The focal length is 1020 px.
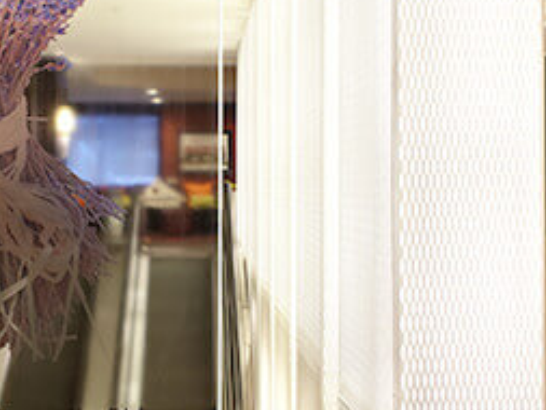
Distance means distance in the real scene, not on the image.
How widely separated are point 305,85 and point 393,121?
2.00 ft

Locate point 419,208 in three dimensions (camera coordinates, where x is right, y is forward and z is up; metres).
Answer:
(0.44, 3.11, -0.01)

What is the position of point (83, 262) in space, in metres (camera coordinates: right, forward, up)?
(-0.62, 3.33, -0.19)

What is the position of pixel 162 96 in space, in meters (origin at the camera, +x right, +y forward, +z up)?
(-0.37, 3.36, 0.36)

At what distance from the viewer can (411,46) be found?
3.09m

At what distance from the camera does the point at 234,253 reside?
3.43 metres

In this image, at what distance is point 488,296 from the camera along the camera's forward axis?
3139mm

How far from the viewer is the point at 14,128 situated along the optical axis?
3.26 metres

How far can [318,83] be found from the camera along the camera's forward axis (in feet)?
12.0

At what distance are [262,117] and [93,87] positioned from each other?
23.5 inches

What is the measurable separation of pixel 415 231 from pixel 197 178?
748mm

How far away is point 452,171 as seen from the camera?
3.11 m

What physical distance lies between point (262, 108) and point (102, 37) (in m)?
0.60

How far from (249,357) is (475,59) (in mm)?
1228

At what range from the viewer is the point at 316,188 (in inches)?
146

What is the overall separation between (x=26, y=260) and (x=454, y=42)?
59.8 inches

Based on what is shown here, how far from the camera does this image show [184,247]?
3377mm

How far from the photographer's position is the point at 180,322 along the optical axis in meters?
3.38
